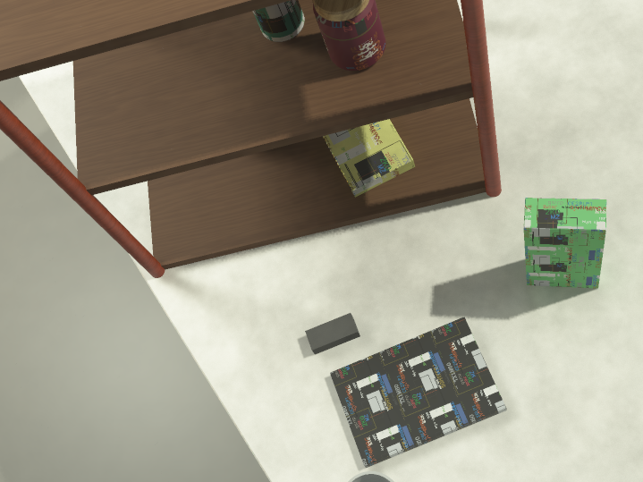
The block near [332, 334] is how far from the camera, in millimetres? Return JSON.
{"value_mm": 1144}
Please report the distance between the lens and the jar near [350, 25]. [millimetres] Return JSON.
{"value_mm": 951}
Is the spot at [376, 416] in excess of 450 millimetres from the lens? Return JSON.
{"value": true}
Estimate the camera's range to the box near [564, 241]. [millimetres] Return JSON.
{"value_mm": 1000}
Check whether the distance from the camera to the spot at [535, 169] is below 2000 millimetres. Return JSON.
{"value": true}
What's the distance from my viewpoint to the spot at [424, 39], in millimetres? Return JSON.
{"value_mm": 1026}
